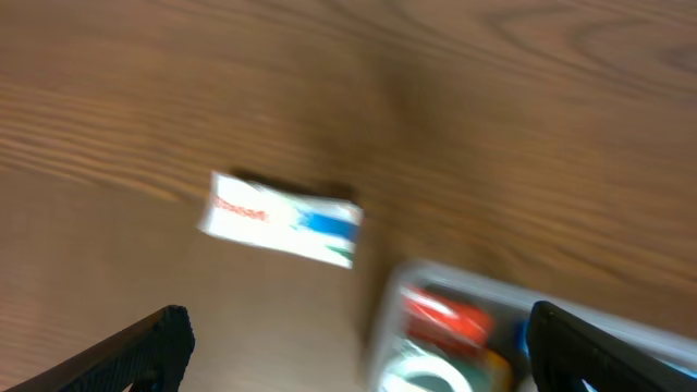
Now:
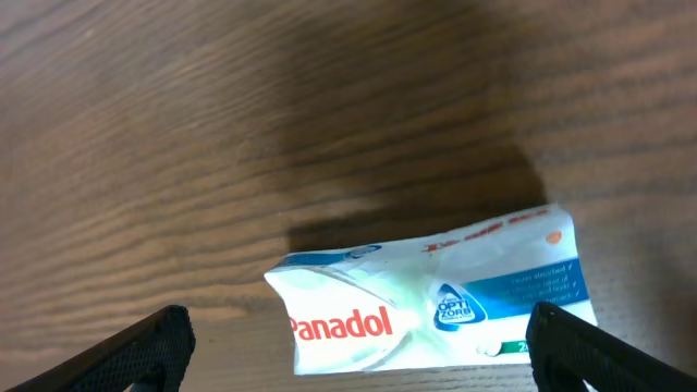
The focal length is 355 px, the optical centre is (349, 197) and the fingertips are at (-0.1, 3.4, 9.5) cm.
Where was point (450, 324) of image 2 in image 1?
[299, 227]
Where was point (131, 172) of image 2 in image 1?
[156, 95]
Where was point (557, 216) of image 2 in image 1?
[357, 208]
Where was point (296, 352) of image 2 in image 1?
[211, 215]
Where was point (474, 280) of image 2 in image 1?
[318, 215]
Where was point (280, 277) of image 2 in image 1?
[227, 179]
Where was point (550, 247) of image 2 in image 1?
[351, 217]
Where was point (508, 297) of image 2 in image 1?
[328, 227]
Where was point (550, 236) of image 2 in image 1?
[353, 213]
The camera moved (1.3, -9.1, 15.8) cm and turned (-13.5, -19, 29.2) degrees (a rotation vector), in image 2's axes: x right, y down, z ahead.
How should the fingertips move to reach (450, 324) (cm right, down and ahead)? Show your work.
In image 1: (299, 227)
Lens distortion: small
With the camera's turn undone = (299, 227) rotated by (13.5, 19, -29.2) degrees = (413, 136)
Disparity in y = 136 - 324 = -188 px
Pixels from centre = 136 - 197 = -61 px
Depth = (focal length × move down - pixels from centre × move ahead) / disparity = (355 × (-9.1) - (-61) × 15.8) / (-188) = (-3230.5 - (-963.8)) / (-188) = -2266.7 / (-188) = 12.1 cm
Right of the camera = (x - centre x) × depth / focal length = (450 - 349) × 12.1 / 355 = 3.4 cm
Down from the camera = (y - centre y) × depth / focal length = (324 - 197) × 12.1 / 355 = 4.3 cm
Offset = (right, down, depth) - fingertips = (3.4, 4.3, 12.1) - (-0.1, 3.4, 9.5) = (3.5, 0.9, 2.6) cm
Would closing now pinch that exact spot? no
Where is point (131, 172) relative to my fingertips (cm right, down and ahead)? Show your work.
In image 1: (156, 95)
Lens distortion: small
With the camera's turn undone = (156, 95) rotated by (13.5, 19, -29.2) degrees = (236, 96)
Disparity in x = 236 - 131 = 105 px
Pixels from centre = 236 - 349 = -113 px
Depth = (focal length × move right - pixels from centre × move ahead) / disparity = (355 × 1.3 - (-113) × 15.8) / 105 = (461.5 - (-1785.4)) / 105 = 2246.9 / 105 = 21.4 cm
Right of the camera ≈ -13.3 cm
Down from the camera ≈ -1.5 cm
Offset = (right, down, depth) - fingertips = (-13.3, -1.5, 21.4) - (-0.1, 3.4, 9.5) = (-13.2, -4.9, 11.9) cm
Would closing now pinch that exact spot? no
